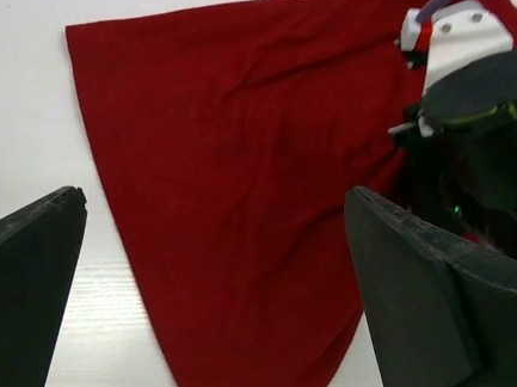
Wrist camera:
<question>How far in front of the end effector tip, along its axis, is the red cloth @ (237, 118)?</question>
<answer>202mm</answer>
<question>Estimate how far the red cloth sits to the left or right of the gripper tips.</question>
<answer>right by 10mm</answer>
